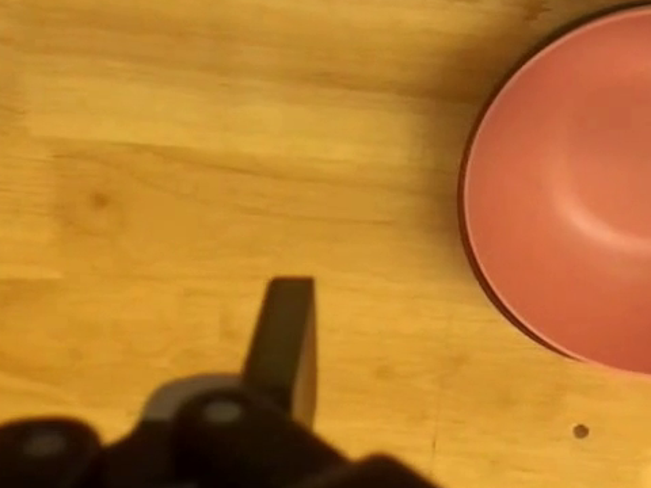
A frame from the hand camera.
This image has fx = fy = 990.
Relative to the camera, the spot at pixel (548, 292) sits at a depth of forty-eight centimetres.
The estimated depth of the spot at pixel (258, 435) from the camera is eleven centimetres.
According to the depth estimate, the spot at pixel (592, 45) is forty-six centimetres from the camera.
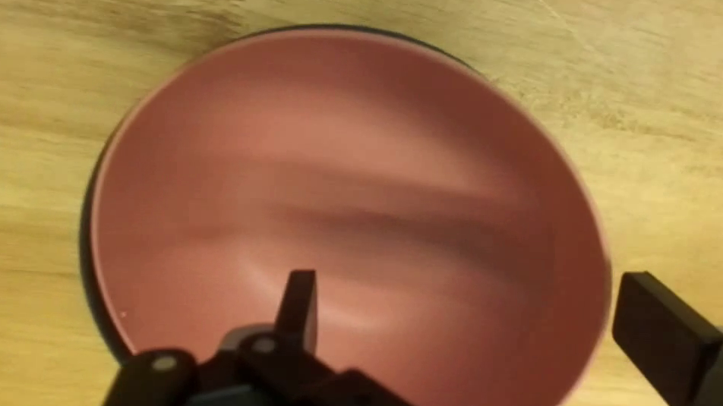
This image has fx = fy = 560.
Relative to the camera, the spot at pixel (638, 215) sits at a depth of twenty-eight centimetres.
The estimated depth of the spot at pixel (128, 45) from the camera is twenty-three centimetres.
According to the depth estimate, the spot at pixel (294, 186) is twenty-three centimetres from the camera.
